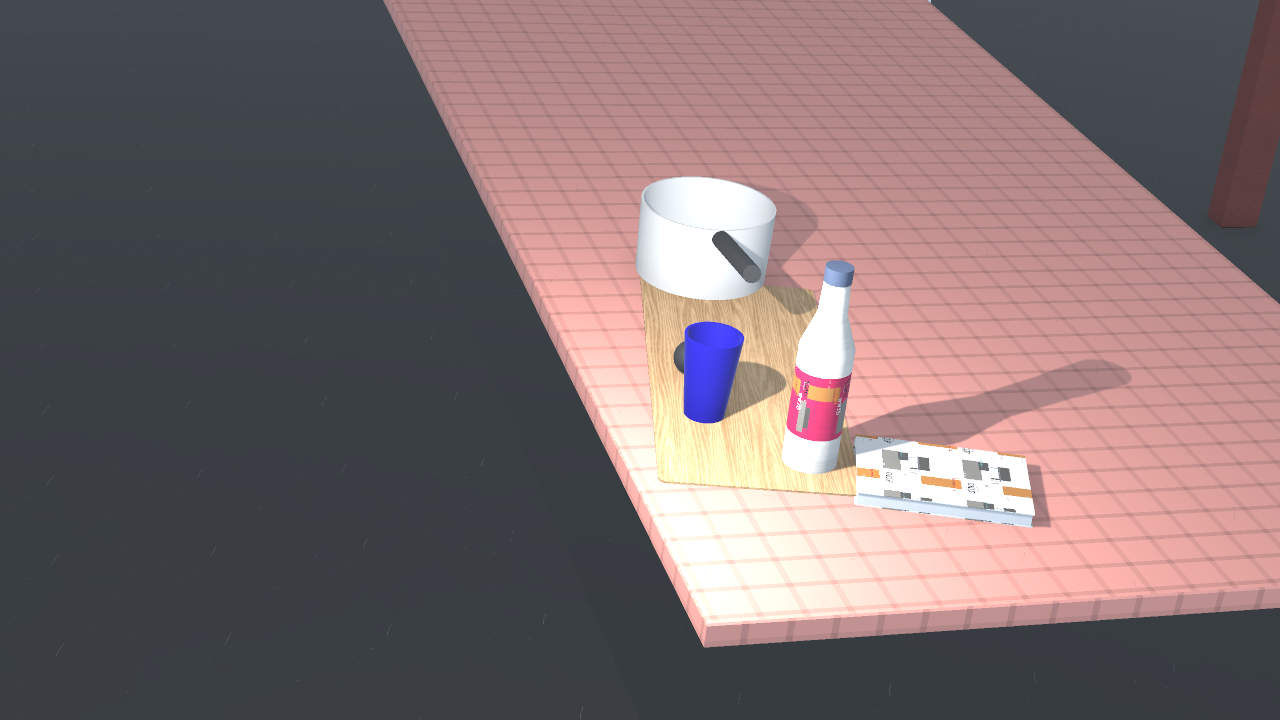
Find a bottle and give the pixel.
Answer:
(822, 378)

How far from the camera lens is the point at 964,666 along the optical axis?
3.116 meters

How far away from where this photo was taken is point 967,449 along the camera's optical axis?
2.368 metres

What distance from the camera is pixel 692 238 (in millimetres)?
2635

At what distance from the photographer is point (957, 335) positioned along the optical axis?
266.3 cm

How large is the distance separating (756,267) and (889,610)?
0.527 m

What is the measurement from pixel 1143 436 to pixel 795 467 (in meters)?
0.441

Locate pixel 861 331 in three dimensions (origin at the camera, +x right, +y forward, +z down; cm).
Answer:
(27.1, 264.4, -3.5)

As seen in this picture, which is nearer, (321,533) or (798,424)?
(798,424)

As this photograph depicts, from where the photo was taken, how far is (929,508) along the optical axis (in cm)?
226.3

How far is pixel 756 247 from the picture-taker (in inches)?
104.99

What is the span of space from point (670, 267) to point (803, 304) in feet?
0.570

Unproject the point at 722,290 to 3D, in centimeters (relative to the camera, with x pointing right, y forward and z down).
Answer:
(10.2, 267.0, -8.6)

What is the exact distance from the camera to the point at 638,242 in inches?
106.84

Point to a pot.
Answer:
(703, 250)

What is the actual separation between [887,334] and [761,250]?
188 mm

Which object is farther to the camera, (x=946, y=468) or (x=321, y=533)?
(x=321, y=533)

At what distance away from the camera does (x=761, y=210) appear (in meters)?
2.750
